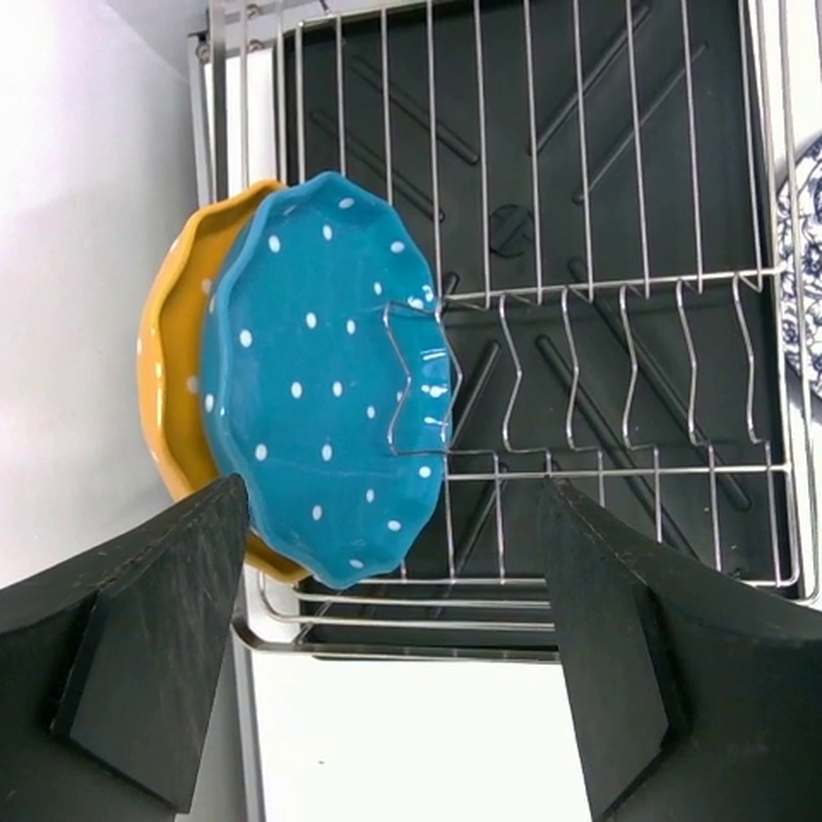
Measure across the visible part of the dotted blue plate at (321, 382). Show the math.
Actual span ≈ 18.3 cm
Edges: (276, 192), (376, 574)
Span in the image = √((376 − 276)² + (574 − 192)²) = 395 px
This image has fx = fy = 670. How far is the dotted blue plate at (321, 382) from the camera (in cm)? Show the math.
Depth = focal length × actual span / span in the image = 670 × 18.3 / 395 = 31.0 cm
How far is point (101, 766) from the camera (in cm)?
8.2
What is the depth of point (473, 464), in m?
0.406
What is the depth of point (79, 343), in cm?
46.8
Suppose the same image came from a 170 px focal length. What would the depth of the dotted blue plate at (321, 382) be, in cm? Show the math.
Depth = focal length × actual span / span in the image = 170 × 18.3 / 395 = 7.9 cm
